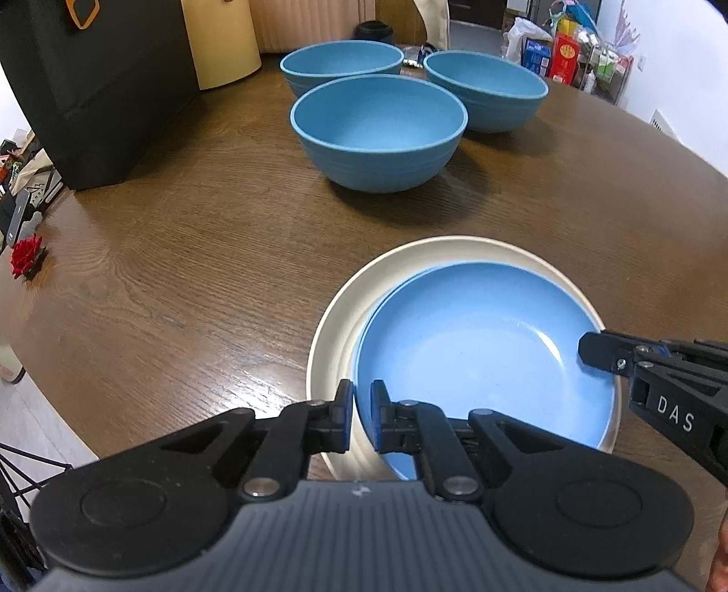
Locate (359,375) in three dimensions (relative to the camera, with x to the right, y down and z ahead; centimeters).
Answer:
(-0.2, 3.6, 17.1)

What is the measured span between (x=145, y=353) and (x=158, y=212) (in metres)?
0.16

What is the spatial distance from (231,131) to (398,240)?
0.925ft

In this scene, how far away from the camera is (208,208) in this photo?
0.989ft

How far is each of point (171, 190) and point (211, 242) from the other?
0.12m

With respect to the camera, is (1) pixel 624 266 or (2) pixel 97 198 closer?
(1) pixel 624 266

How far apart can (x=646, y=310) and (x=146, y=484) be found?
35.1 cm

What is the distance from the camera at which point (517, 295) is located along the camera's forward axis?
19.9 cm

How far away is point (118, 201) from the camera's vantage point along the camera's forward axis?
0.33m

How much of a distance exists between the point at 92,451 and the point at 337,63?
1.704ft

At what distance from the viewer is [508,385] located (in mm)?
188

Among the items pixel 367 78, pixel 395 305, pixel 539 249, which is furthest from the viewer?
pixel 367 78

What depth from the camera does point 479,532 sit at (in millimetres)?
46

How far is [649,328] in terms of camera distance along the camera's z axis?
0.721ft

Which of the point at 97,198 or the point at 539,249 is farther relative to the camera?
the point at 97,198

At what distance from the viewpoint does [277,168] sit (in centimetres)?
32.6

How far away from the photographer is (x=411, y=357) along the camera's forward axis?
7.66 inches

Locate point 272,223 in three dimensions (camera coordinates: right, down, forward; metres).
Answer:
(-0.079, -0.070, 0.284)

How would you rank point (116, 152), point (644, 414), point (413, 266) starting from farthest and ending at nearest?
1. point (116, 152)
2. point (413, 266)
3. point (644, 414)

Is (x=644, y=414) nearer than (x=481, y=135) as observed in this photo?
Yes

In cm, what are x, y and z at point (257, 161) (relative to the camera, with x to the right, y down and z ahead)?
(-11.4, -15.5, 33.5)

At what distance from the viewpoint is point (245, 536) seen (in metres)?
0.04

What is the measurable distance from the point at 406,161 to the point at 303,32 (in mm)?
479
